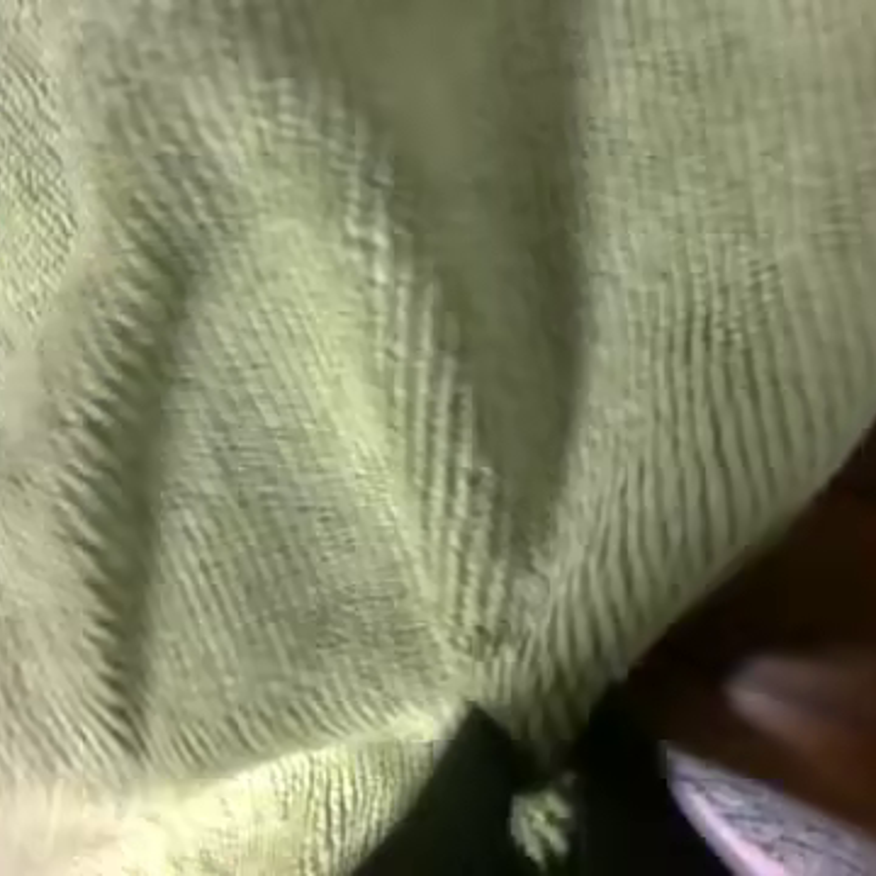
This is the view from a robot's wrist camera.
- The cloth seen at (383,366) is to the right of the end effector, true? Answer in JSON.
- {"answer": false}
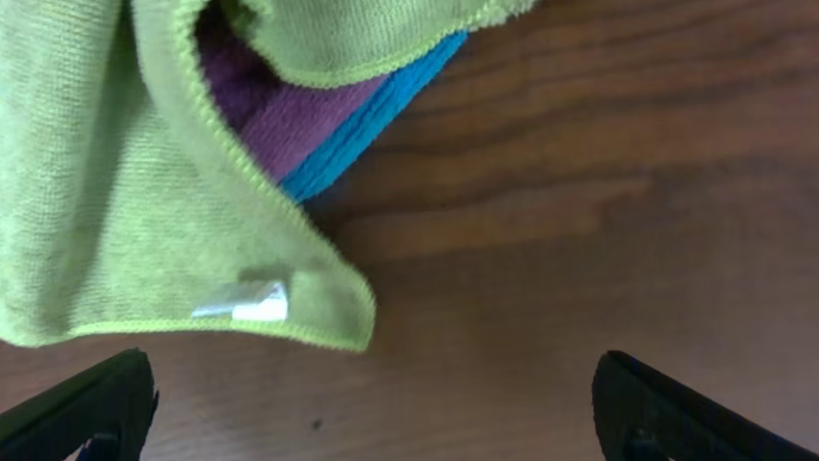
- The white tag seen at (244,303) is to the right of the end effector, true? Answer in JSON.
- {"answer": false}
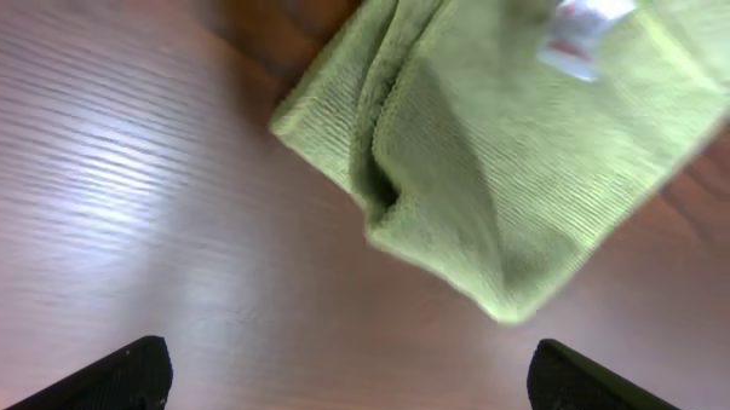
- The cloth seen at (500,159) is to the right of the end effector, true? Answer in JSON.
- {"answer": true}
